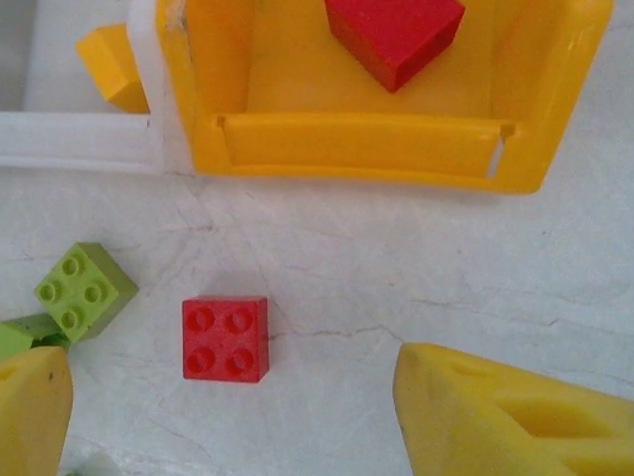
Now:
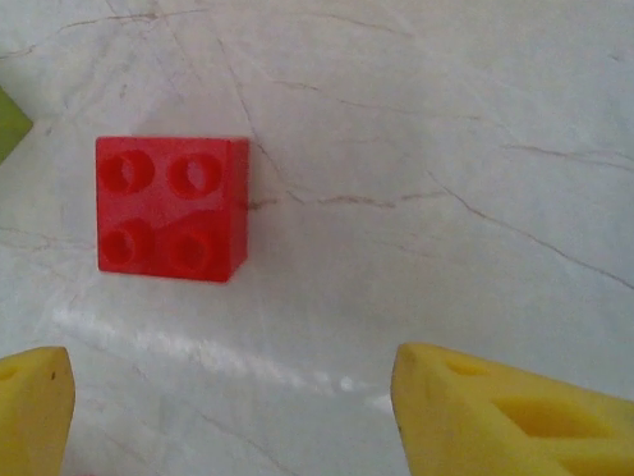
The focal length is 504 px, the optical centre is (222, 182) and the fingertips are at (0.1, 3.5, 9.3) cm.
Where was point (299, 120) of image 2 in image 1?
[295, 287]
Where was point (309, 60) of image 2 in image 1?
[299, 253]
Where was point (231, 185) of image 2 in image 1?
[258, 325]
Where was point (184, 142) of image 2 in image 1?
[232, 302]
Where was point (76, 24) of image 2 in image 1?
[165, 232]
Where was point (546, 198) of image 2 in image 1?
[434, 329]
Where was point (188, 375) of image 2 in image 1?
[235, 450]
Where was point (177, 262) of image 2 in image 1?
[229, 371]
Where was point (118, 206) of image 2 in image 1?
[195, 339]
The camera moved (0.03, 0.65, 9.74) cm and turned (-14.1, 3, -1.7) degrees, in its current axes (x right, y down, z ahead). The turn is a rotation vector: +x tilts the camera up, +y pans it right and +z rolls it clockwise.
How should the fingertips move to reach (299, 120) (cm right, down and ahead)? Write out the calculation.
In image 1: (295, 287)
Lens distortion: small
Without the rotation = (295, 287) rotated by (14.1, -3, 1.7) degrees = (266, 163)
Disparity in y = 163 − 120 = 43 px
Pixels from centre = 163 − 182 = -19 px
Depth = (focal length × move down − pixels from centre × move ahead) ÷ disparity = (504 × 0.65 − (-19) × 9.74) ÷ 43 = (327.6 − (-185.06)) ÷ 43 = 512.66 ÷ 43 = 11.9 cm
Right of the camera = (x − centre x) × depth ÷ focal length = (299 − 222) × 11.9 ÷ 504 = 1.8 cm
Down from the camera = (y − centre y) × depth ÷ focal length = (120 − 182) × 11.9 ÷ 504 = -1.5 cm
From the fingertips = (right, down, depth) − fingertips = (1.8, -1.5, 11.9) − (0.1, 3.5, 9.3) = (1.7, -5.0, 2.6) cm
Would the fingertips close on that exact spot? no
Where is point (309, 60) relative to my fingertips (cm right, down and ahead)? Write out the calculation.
In image 1: (299, 253)
Lens distortion: small
Without the rotation = (299, 253) rotated by (14.1, -3, 1.7) degrees = (271, 130)
Disparity in y = 130 − 60 = 70 px
Pixels from centre = 130 − 182 = -52 px
Depth = (focal length × move down − pixels from centre × move ahead) ÷ disparity = (504 × 0.65 − (-52) × 9.74) ÷ 70 = (327.6 − (-506.48)) ÷ 70 = 834.08 ÷ 70 = 11.9 cm
Right of the camera = (x − centre x) × depth ÷ focal length = (309 − 222) × 11.9 ÷ 504 = 2.1 cm
Down from the camera = (y − centre y) × depth ÷ focal length = (60 − 182) × 11.9 ÷ 504 = -2.9 cm
From the fingertips = (right, down, depth) − fingertips = (2.1, -2.9, 11.9) − (0.1, 3.5, 9.3) = (2.0, -6.4, 2.6) cm
Would the fingertips close on that exact spot? no
